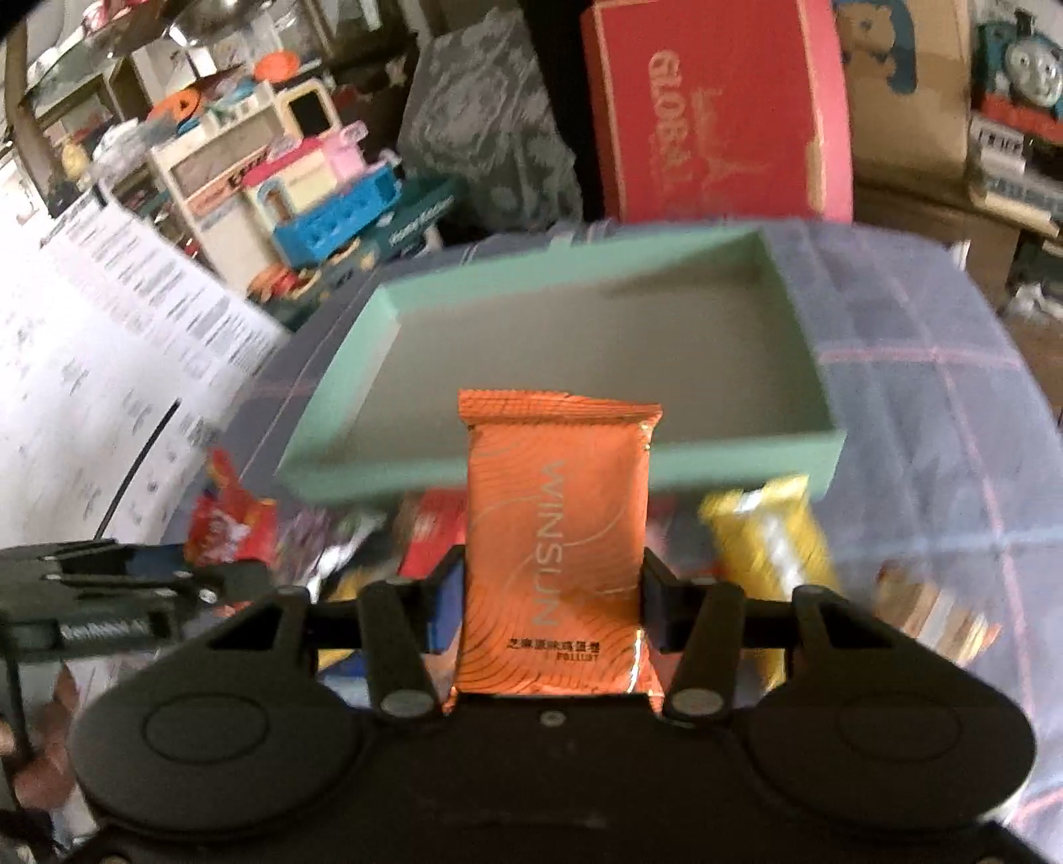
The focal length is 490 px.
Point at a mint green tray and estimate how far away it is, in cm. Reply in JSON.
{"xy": [684, 322], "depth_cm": 40.2}
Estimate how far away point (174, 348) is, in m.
0.545
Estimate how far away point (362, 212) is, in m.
0.898
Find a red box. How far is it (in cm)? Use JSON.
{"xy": [721, 112], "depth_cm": 49.7}
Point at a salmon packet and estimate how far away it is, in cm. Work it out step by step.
Location: (559, 466)
Edges: (467, 542), (643, 544)
Span in pixels = √((643 − 467)² + (544 − 542)²) = 176 px
Real span ≈ 4.8 cm
Depth = focal length × real span / span in pixels = 490 × 4.8 / 176 = 13.4 cm
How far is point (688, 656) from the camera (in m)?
0.065
